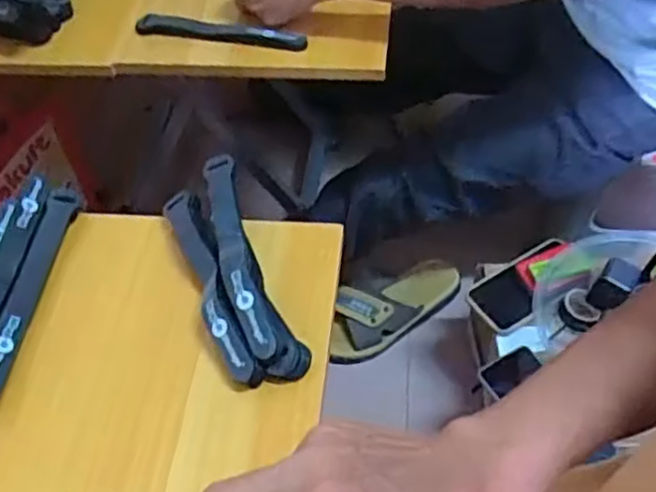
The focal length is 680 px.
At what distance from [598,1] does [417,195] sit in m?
0.333

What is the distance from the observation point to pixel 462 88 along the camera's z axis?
1.231 meters

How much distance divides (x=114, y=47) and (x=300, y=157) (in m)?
0.433

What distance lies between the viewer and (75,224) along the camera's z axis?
595mm

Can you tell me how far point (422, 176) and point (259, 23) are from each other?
13.07 inches

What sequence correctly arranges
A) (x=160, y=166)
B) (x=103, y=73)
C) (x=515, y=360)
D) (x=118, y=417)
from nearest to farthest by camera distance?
(x=118, y=417) → (x=103, y=73) → (x=515, y=360) → (x=160, y=166)

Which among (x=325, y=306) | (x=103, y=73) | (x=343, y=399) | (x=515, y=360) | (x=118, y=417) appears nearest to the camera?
(x=118, y=417)

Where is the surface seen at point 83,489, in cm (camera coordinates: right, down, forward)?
(-18.2, 18.1, 50.4)

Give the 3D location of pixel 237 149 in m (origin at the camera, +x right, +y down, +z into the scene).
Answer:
(-0.181, -0.194, 1.362)

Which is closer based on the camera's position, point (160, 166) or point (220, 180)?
point (220, 180)

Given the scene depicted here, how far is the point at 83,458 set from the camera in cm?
51.1

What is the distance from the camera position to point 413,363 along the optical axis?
3.454ft

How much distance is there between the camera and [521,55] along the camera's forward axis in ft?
3.792

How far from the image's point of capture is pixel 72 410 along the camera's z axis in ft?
1.711

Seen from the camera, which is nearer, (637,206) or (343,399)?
(343,399)

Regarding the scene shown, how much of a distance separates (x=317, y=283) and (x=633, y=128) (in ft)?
1.748

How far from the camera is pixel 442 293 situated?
109.8cm

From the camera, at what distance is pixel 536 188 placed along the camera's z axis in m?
0.941

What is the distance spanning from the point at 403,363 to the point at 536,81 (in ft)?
1.653

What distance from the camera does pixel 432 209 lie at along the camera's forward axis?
0.954 metres

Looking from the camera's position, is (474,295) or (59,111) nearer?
(474,295)

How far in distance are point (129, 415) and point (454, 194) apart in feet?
1.828

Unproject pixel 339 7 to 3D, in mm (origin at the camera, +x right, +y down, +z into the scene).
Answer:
(13, -267, 762)
